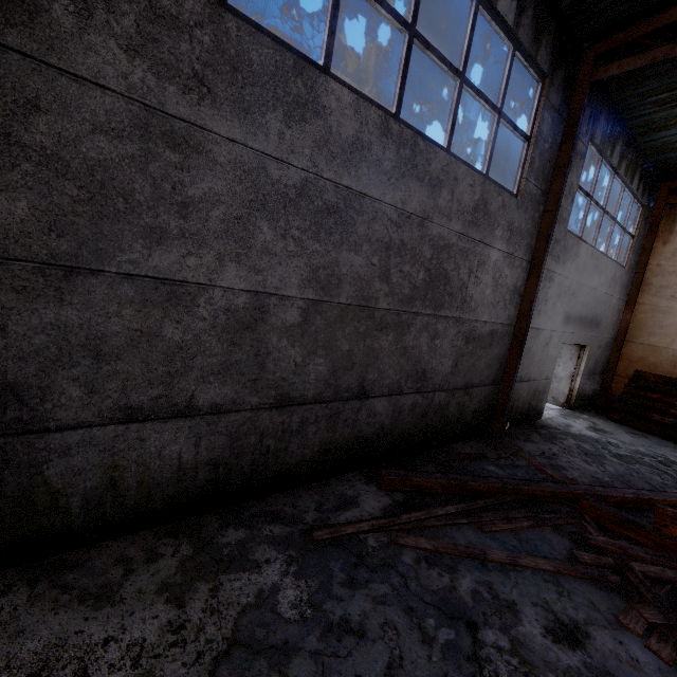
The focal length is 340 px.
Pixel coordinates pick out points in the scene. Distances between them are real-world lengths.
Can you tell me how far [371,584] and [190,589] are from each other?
5.31 feet

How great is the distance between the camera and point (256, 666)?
93.9 inches

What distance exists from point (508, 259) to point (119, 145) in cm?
629

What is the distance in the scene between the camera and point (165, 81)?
2.70m

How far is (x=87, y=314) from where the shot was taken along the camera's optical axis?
272cm

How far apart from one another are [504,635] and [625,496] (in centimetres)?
393

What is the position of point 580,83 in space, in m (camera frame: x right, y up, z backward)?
(4.64, 4.90, -6.50)

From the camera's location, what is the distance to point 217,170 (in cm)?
307

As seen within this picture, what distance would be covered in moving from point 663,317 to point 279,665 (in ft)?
48.7

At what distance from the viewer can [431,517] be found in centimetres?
423

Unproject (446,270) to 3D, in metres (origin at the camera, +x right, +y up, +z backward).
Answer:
(1.74, 1.09, -5.42)

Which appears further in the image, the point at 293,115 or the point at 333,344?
the point at 333,344

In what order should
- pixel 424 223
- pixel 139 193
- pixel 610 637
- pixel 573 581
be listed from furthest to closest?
pixel 424 223, pixel 573 581, pixel 610 637, pixel 139 193

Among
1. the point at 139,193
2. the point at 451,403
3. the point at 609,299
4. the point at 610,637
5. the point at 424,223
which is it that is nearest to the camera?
the point at 139,193

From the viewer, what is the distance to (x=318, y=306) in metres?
4.07

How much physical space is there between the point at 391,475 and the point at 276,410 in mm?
1983

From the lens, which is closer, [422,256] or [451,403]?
[422,256]

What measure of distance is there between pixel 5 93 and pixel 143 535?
3.72 metres

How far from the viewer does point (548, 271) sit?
768 cm

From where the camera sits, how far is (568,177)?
23.8 feet

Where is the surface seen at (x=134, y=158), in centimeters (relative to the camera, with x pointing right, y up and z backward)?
(-161, 143, -268)

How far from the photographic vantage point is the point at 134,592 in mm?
2760

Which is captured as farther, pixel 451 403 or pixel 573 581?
pixel 451 403
